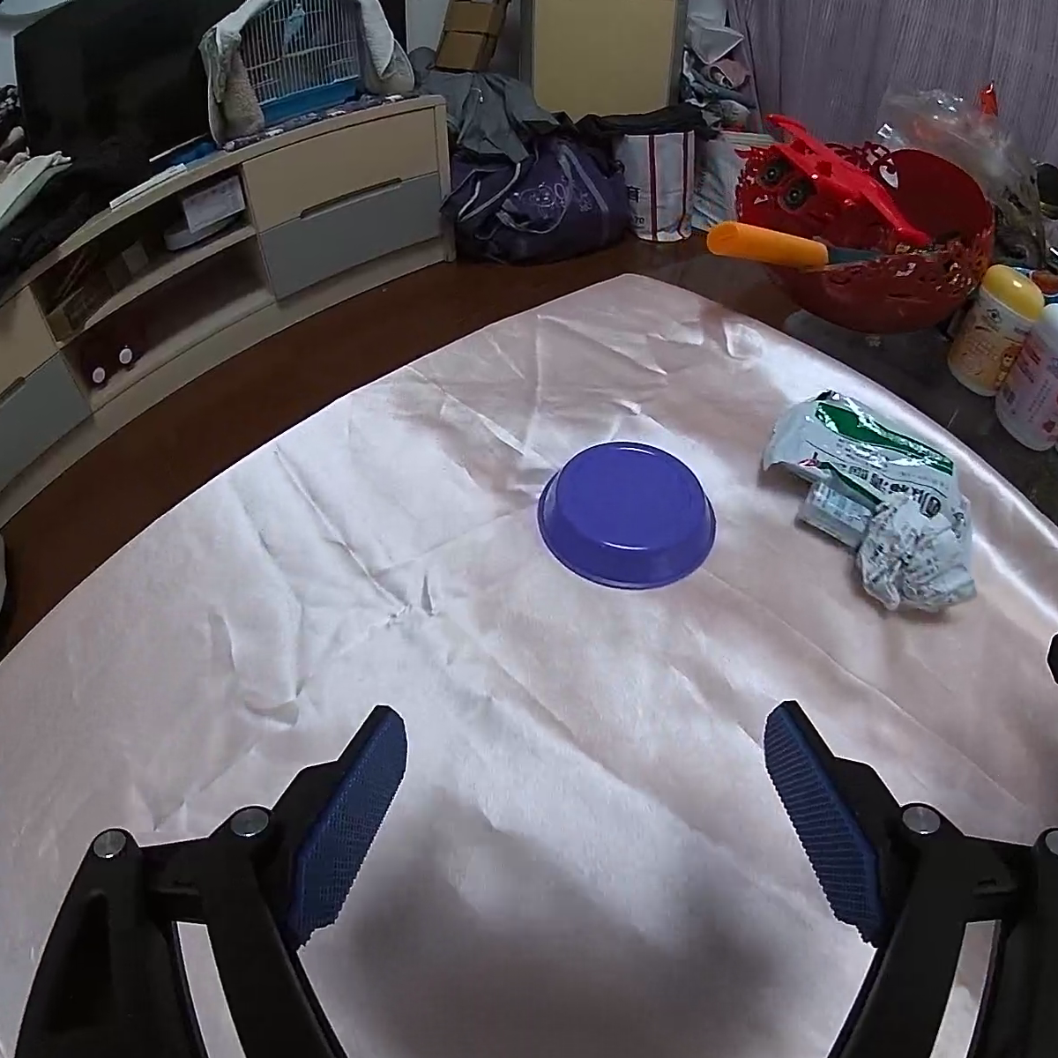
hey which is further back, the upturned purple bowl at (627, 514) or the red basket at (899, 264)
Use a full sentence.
Of the pair the upturned purple bowl at (627, 514) and the red basket at (899, 264), the one farther out is the red basket.
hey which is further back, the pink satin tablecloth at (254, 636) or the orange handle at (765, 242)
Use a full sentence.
Of the pair the pink satin tablecloth at (254, 636) and the orange handle at (765, 242), the one farther out is the orange handle.
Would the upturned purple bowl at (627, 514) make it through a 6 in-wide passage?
Yes.
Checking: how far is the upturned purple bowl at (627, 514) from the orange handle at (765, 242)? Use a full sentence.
In the real scene, the upturned purple bowl at (627, 514) and the orange handle at (765, 242) are separated by 0.197 m, point to point.
